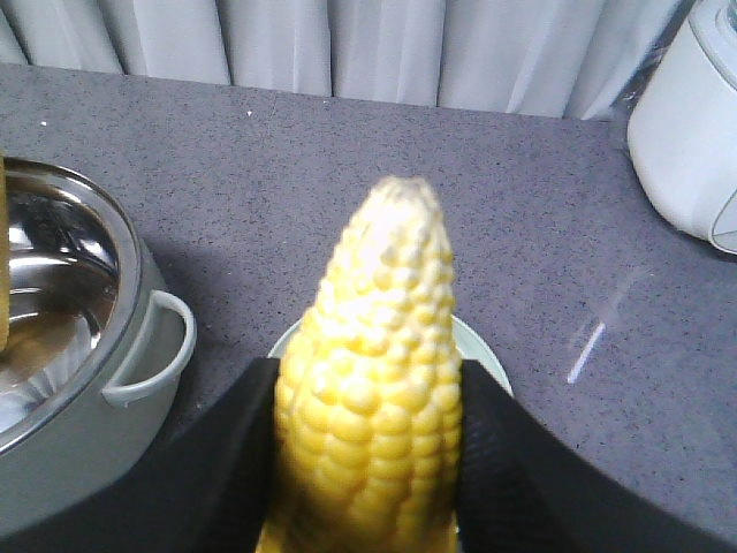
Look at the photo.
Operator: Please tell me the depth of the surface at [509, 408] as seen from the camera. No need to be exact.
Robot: Approximately 95 mm.
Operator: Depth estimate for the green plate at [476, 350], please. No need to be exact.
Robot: Approximately 463 mm.
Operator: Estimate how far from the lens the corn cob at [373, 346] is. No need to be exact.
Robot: Approximately 100 mm.
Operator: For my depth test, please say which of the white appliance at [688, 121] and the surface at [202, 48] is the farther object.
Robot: The surface at [202, 48].
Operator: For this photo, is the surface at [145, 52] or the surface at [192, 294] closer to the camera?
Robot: The surface at [192, 294].
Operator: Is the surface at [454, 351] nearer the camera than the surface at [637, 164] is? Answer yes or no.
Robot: Yes.
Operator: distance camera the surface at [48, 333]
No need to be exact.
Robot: Approximately 455 mm.
